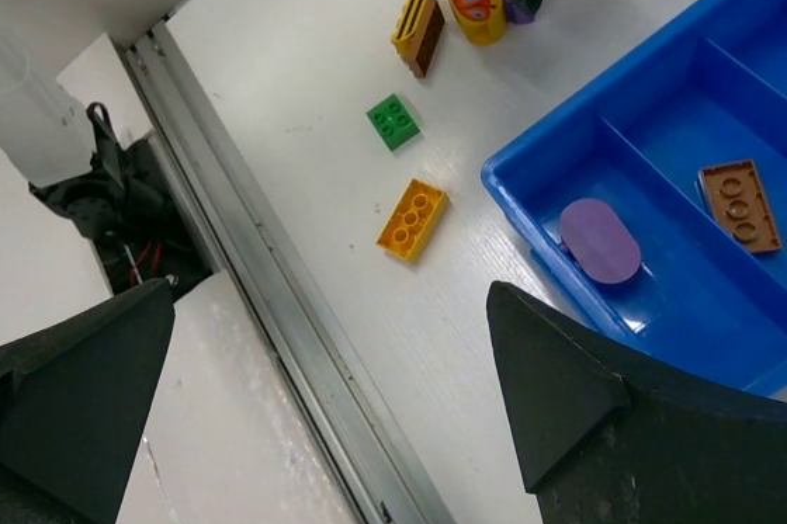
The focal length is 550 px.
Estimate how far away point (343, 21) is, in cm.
56.7
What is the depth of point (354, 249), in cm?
48.2
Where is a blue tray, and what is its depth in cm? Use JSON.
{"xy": [694, 100], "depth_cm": 40.3}
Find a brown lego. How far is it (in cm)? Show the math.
Location: (423, 44)
Edges: (413, 70), (439, 5)
Span in pixels = sqrt((439 - 413)^2 + (70 - 5)^2) = 70 px
True span: about 6.5 cm
Depth = focal length * true span / span in pixels = 550 * 6.5 / 70 = 51.1 cm
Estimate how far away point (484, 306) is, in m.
0.42
